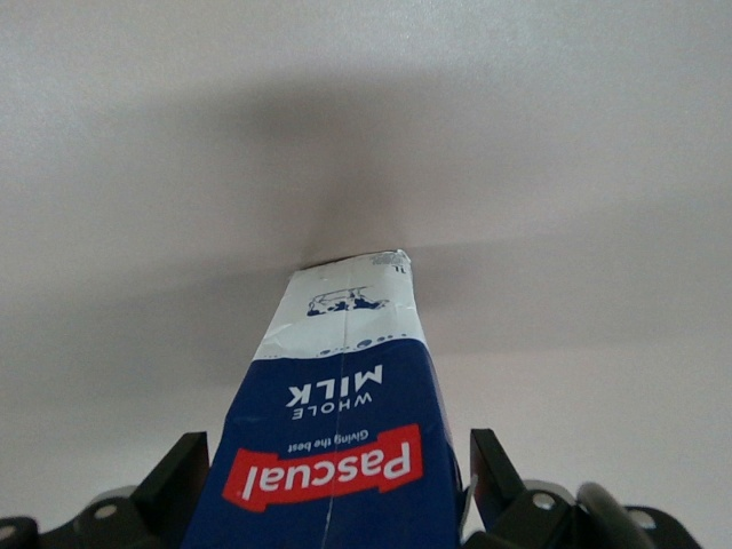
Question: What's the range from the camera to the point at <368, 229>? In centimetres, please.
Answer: 26.8 cm

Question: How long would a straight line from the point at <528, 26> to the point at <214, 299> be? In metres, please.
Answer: 0.241 m

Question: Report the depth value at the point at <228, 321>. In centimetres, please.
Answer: 30.0 cm

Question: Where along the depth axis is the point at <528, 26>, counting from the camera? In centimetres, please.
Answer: 21.9 cm

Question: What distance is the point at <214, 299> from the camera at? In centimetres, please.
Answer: 29.3 cm

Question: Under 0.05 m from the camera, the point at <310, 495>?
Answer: no

